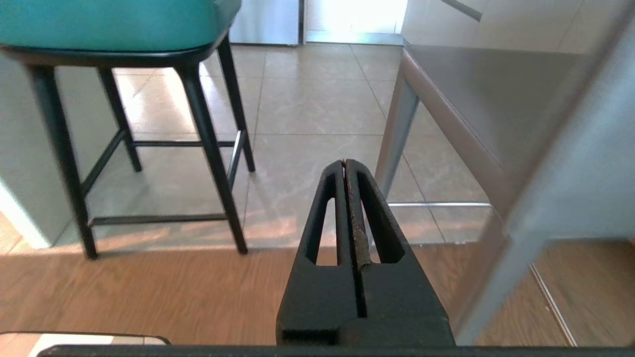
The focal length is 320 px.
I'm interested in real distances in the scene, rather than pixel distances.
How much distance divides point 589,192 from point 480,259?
123 millimetres

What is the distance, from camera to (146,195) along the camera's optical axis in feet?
3.399

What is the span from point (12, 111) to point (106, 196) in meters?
0.361

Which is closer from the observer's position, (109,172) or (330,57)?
(109,172)

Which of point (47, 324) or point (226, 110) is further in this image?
point (226, 110)

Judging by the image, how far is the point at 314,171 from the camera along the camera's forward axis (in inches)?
47.00

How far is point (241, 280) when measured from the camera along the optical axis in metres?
0.827

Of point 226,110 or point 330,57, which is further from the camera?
point 330,57

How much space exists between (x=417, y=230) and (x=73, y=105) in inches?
43.89

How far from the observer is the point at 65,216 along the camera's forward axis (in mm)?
910

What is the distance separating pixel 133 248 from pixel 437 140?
1220mm

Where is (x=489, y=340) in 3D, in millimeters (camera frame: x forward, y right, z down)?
(754, 403, 385)

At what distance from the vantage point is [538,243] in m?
0.293

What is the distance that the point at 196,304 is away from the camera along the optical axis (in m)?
0.771

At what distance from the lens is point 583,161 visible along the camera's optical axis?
0.232m

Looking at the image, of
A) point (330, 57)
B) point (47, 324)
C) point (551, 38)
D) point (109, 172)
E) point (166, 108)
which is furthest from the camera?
point (330, 57)

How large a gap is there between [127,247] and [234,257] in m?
0.304

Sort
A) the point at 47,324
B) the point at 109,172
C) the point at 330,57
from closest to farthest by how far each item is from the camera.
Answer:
the point at 47,324 → the point at 109,172 → the point at 330,57

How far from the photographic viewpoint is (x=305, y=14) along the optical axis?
217.0 cm

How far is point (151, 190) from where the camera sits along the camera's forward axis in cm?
105.3

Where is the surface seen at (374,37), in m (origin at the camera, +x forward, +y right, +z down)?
(2.309, 0.389, -1.036)

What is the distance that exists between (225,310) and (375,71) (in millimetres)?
1654

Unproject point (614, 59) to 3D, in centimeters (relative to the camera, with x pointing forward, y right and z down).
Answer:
(19.1, 17.8, -7.3)
